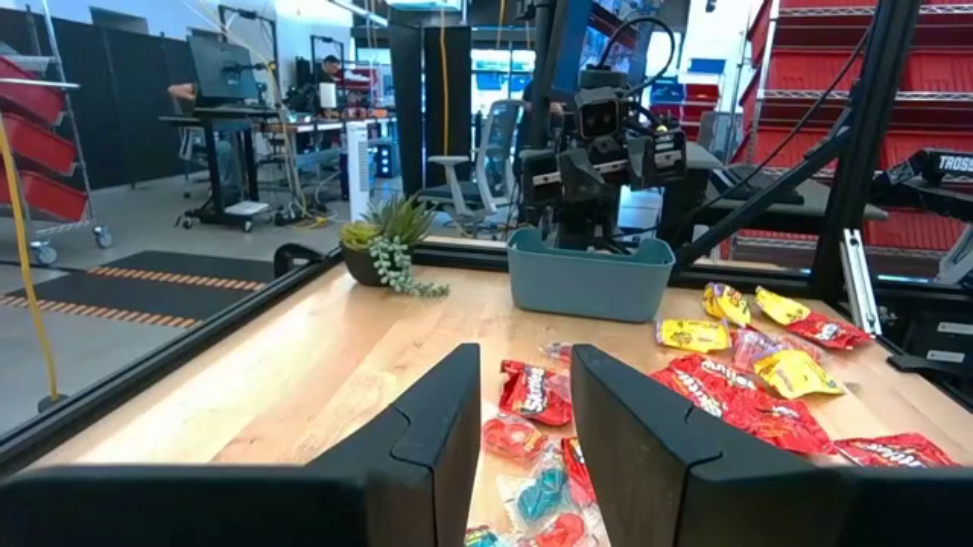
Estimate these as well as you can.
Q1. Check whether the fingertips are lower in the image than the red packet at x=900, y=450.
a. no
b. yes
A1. a. no

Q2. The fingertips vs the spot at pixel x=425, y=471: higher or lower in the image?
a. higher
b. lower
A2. a. higher

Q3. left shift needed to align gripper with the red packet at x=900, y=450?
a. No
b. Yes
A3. a. No

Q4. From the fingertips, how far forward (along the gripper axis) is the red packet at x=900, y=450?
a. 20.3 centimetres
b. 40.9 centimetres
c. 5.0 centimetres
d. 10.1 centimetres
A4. a. 20.3 centimetres

